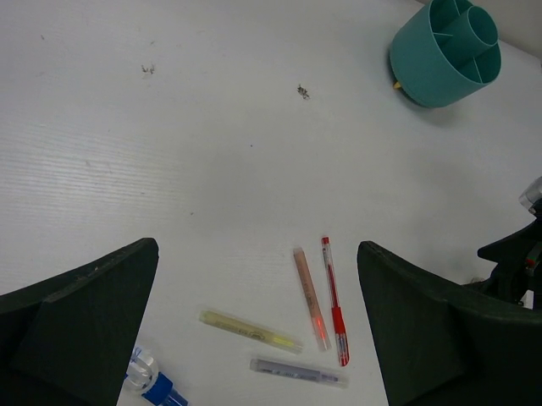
Question: If crop_x is updated from the yellow pen at pixel column 229, row 323's center x to the red pen at pixel column 343, row 351's center x, does the crop move toward the right or left?
Answer: right

Question: To set a block down between the yellow pen at pixel column 229, row 323 and the red pen at pixel column 343, row 351 in the image, which side of the red pen at pixel column 343, row 351 should it go on, left or right?
Answer: left

